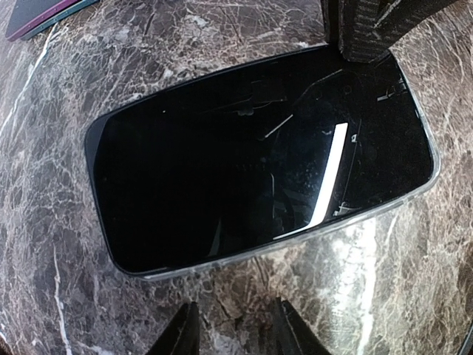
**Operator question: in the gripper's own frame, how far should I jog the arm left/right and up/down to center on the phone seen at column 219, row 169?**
Go 0.7 centimetres left and 5.1 centimetres up.

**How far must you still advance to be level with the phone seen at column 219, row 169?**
2.5 centimetres or so.

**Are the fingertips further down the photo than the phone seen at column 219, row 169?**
Yes.

